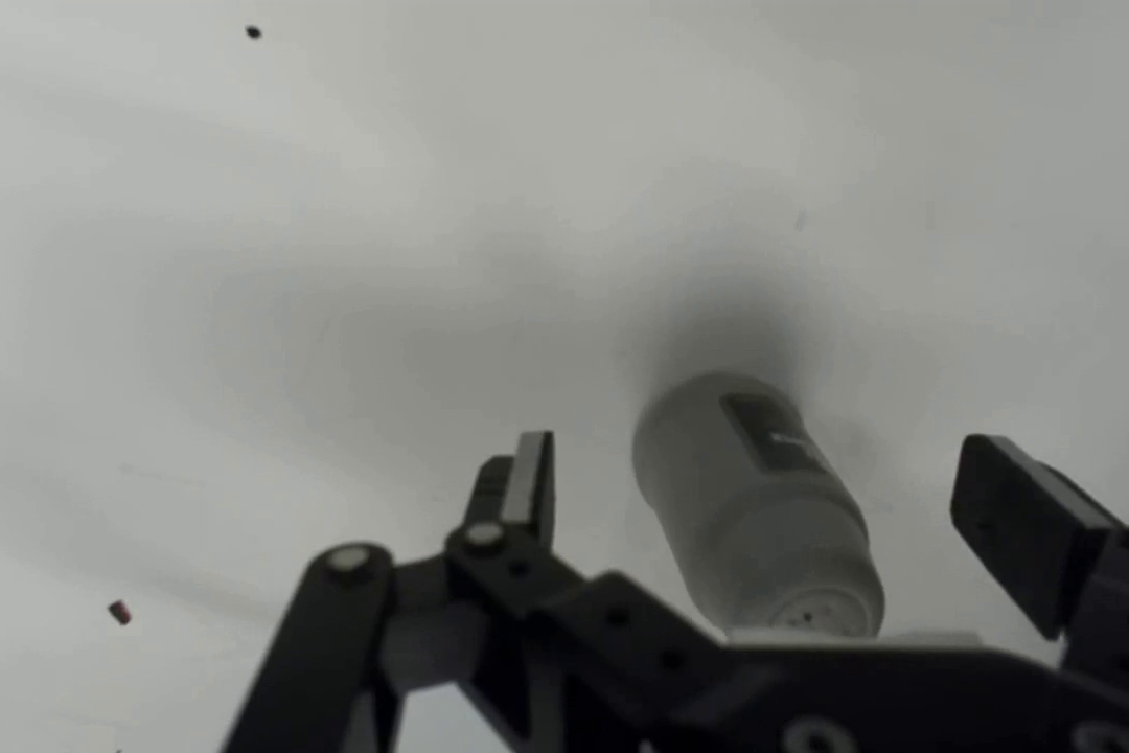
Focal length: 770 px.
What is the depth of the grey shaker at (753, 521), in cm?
14.7
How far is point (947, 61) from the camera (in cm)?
15.9
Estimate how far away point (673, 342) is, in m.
0.178
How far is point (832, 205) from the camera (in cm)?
16.8
